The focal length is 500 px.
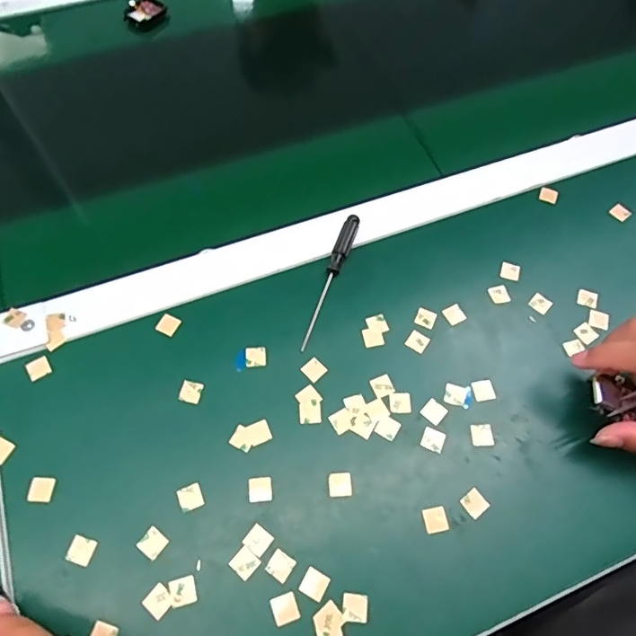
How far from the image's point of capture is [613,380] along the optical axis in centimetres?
36.7

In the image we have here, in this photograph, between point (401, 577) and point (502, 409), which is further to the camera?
point (502, 409)

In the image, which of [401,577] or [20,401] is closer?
[401,577]

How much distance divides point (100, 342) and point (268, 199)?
20.9cm

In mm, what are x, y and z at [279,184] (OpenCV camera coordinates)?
(-37, -131, 491)

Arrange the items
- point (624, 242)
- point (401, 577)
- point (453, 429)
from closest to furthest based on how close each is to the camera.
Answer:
1. point (401, 577)
2. point (453, 429)
3. point (624, 242)

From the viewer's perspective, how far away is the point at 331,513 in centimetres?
34.5

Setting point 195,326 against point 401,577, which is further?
point 195,326

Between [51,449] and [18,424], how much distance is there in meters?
0.033

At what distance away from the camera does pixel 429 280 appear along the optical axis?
0.430 metres

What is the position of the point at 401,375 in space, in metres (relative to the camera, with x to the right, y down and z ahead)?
(0.065, 0.044, 0.391)

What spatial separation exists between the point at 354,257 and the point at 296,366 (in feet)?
0.366

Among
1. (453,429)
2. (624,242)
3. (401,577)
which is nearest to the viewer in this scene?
(401,577)

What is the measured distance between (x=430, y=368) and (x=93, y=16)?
57.2cm

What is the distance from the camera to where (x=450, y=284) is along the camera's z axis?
1.407ft

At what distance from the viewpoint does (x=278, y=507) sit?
0.346 metres

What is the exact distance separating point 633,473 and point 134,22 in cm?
67.7

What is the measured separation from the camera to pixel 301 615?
1.043 feet

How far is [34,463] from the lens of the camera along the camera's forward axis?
35.6 centimetres

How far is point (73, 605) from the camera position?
319 millimetres

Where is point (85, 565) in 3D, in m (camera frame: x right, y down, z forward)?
(-0.152, 0.162, 0.328)

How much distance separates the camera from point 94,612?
12.51 inches

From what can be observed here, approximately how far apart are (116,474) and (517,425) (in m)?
0.295
